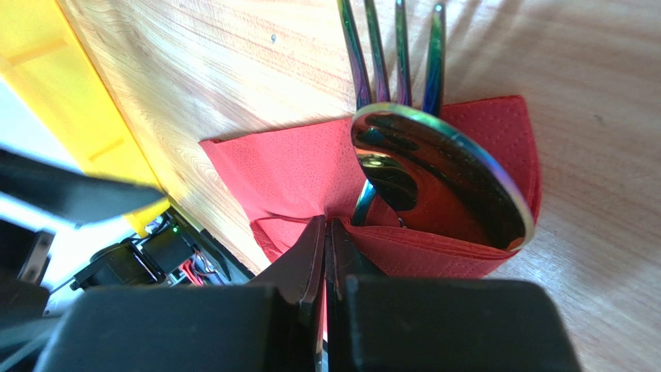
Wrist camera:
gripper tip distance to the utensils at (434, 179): 2.9 inches
